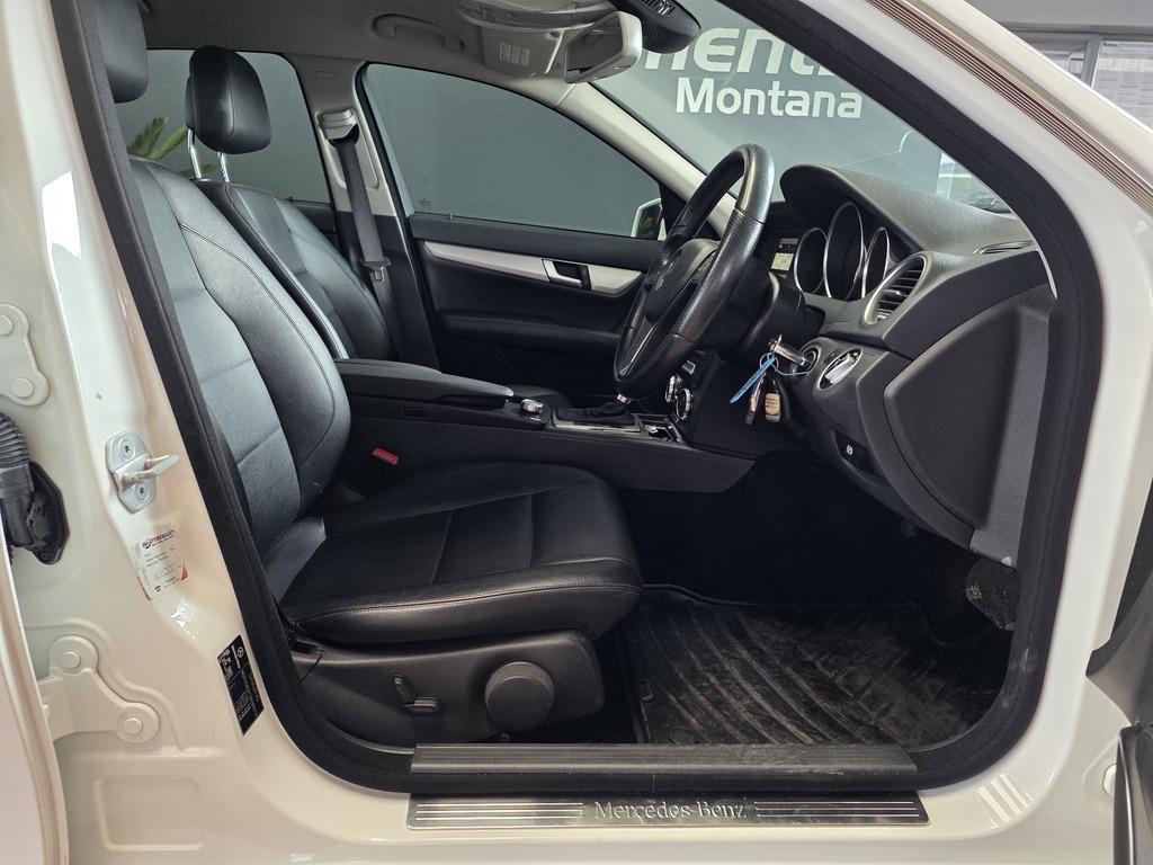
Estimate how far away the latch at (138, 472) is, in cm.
62.1
